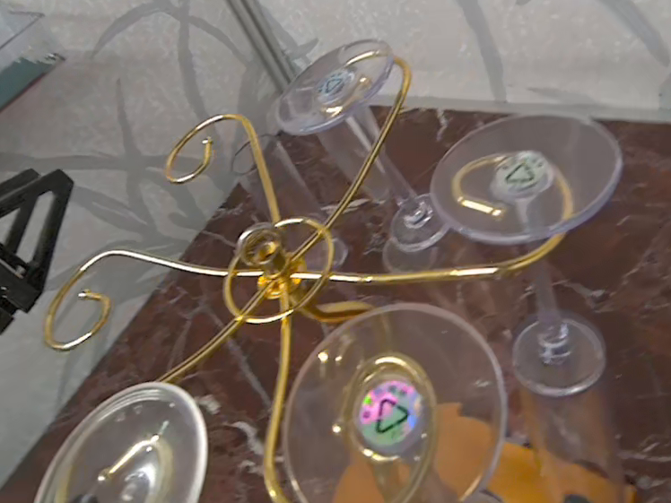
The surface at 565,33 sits 27.1 in from the camera.
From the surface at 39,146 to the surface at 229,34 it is 13.6 in.
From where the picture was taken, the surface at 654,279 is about 22.0 in away.
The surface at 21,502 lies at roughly 29.2 in from the camera.
